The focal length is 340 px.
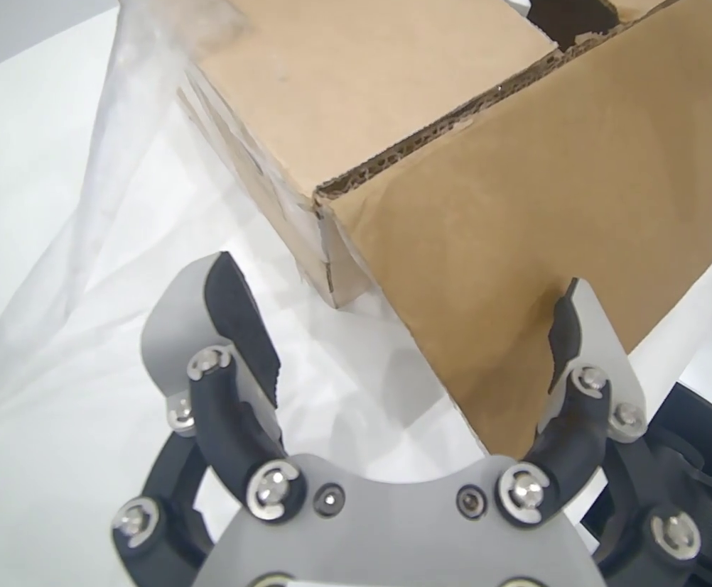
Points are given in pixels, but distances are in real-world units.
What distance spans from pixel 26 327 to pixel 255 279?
158mm

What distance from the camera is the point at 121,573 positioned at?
21.6 cm

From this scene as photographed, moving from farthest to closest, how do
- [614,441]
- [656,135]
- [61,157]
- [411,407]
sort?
1. [61,157]
2. [411,407]
3. [656,135]
4. [614,441]

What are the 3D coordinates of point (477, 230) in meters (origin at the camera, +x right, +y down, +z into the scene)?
(0.041, -0.021, 0.109)

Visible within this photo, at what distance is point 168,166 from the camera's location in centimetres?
27.9

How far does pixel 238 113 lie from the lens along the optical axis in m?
0.11

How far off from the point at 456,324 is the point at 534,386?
0.05 m

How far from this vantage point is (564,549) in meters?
0.05

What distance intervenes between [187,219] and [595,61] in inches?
10.80

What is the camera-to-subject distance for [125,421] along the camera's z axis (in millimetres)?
237

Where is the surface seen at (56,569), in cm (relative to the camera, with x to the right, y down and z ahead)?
(-18.0, 16.6, 21.6)

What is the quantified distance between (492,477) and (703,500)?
77.0 centimetres

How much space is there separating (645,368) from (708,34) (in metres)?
0.23

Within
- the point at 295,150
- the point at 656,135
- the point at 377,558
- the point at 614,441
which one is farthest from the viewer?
the point at 656,135

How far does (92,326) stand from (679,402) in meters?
0.78

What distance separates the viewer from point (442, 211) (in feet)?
0.34

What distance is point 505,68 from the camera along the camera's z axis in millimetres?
112

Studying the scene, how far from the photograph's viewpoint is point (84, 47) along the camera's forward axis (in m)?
0.30

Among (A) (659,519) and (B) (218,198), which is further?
(B) (218,198)

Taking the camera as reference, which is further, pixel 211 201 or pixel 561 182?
pixel 211 201

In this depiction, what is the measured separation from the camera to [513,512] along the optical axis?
2.13 inches

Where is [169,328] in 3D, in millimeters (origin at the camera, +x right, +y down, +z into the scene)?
(-46, 8, 89)

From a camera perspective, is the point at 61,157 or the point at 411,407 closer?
the point at 411,407
